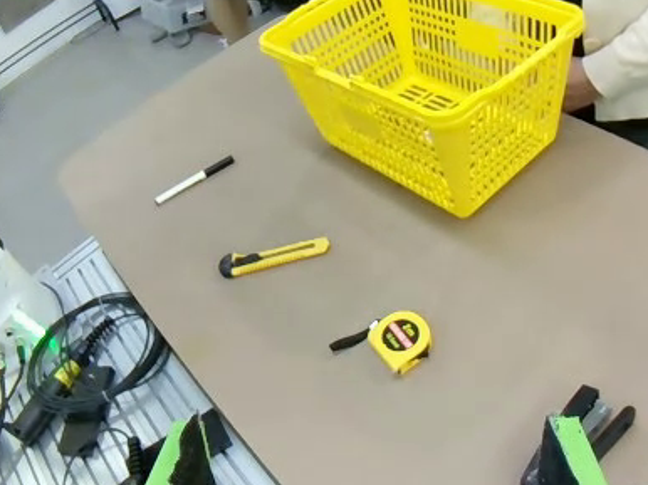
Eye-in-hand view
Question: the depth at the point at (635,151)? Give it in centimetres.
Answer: 70.3

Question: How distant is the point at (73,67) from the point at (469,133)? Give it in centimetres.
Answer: 375.1

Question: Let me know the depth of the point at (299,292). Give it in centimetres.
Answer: 71.5

